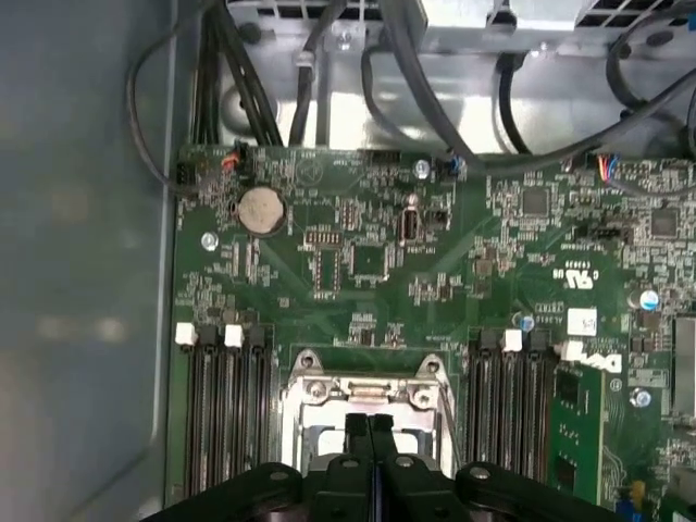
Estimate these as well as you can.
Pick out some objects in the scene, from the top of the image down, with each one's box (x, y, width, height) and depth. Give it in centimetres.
1. black cable: [288, 0, 60, 146], 20.7 cm
2. black cable: [215, 0, 68, 146], 20.2 cm
3. black cable: [380, 0, 316, 176], 13.1 cm
4. black cable: [606, 1, 90, 153], 18.2 cm
5. silver screw: [336, 32, 16, 19], 20.8 cm
6. black cable: [361, 45, 91, 116], 21.0 cm
7. black cable: [496, 53, 36, 101], 20.3 cm
8. green daughter circuit board: [166, 145, 530, 377], 19.3 cm
9. silver screw: [413, 160, 18, 21], 19.4 cm
10. silver screw: [201, 232, 18, 20], 19.5 cm
11. black memory slot: [475, 352, 25, 111], 18.9 cm
12. black memory slot: [498, 353, 24, 118], 18.9 cm
13. black memory slot: [522, 353, 23, 127], 18.7 cm
14. silver screw: [307, 382, 19, 17], 18.8 cm
15. silver screw: [630, 388, 21, 20], 18.9 cm
16. silver screw: [470, 467, 20, 13], 10.7 cm

